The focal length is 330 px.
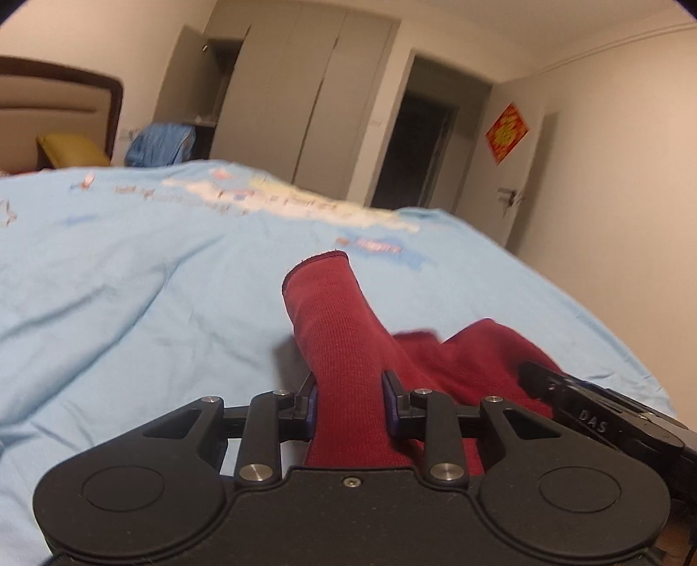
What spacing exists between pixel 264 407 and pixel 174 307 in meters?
0.261

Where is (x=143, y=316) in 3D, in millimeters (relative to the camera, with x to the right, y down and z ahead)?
(-204, 15, 267)

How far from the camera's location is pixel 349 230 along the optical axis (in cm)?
89.6

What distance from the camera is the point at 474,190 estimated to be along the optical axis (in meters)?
2.542

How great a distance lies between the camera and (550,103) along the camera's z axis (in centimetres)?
210.2

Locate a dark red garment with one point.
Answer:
(343, 343)

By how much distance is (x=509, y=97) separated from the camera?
211.5cm

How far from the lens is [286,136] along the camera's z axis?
8.228 feet

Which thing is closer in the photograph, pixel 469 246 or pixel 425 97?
pixel 469 246

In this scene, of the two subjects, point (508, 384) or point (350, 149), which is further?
point (350, 149)

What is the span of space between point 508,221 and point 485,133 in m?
0.999

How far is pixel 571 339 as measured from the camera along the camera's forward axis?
1.723 ft

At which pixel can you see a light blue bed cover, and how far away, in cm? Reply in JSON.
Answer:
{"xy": [130, 278], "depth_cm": 29.3}

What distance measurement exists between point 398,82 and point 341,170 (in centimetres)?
97.2

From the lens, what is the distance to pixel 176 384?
0.210 meters

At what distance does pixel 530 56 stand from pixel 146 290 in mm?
3647

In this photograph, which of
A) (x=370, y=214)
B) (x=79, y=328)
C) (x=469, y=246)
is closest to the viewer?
(x=79, y=328)

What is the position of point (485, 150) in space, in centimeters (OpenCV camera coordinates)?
(112.3, -129.3, 242.6)

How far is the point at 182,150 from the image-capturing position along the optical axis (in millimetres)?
2088
